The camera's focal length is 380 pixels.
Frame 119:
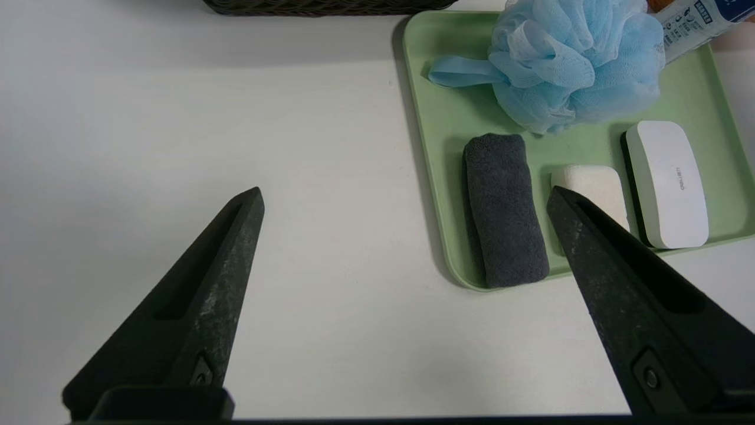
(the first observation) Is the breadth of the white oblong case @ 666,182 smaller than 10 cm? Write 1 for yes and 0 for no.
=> 1
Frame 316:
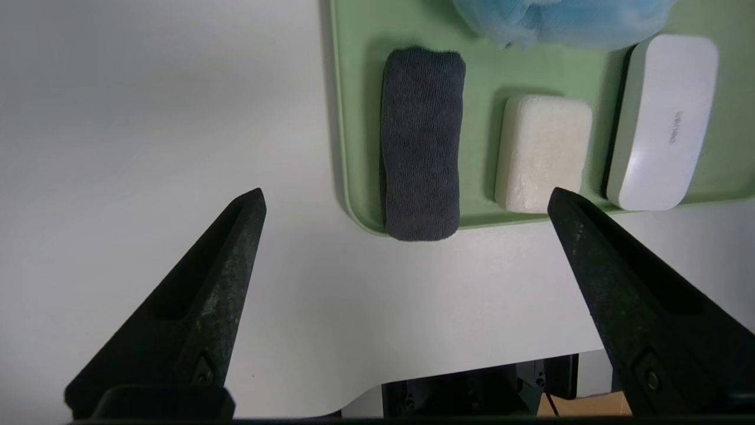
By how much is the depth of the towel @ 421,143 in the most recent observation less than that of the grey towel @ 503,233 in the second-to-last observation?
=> 6 cm
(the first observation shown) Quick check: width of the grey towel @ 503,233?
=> 5 cm
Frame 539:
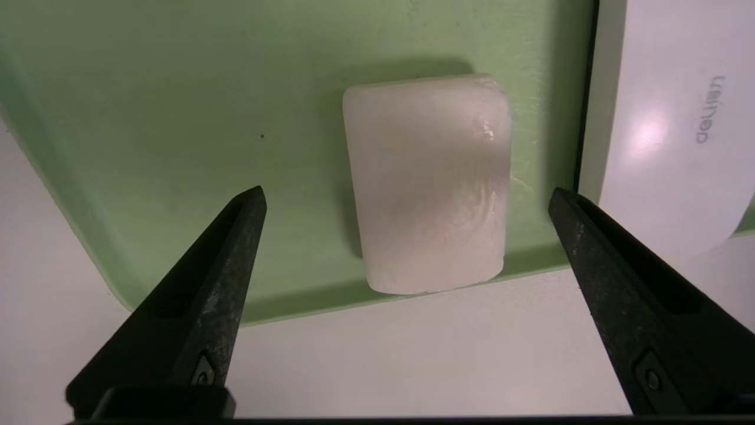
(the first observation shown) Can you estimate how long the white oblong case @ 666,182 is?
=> 13 cm
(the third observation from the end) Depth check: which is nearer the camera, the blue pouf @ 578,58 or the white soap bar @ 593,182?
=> the blue pouf
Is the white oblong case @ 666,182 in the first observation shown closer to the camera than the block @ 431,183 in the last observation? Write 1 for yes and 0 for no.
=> 0
